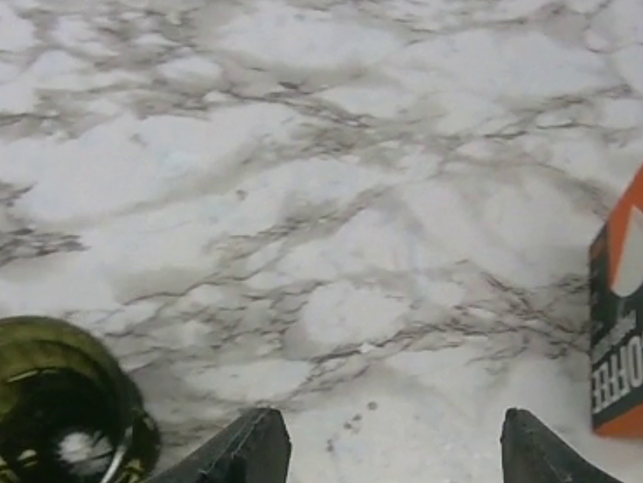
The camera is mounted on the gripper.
The axial distance from the jaws to the ribbed cone is 126 mm.
The sideways correction needed to align the end effector with the ribbed cone is 212 mm to the left.
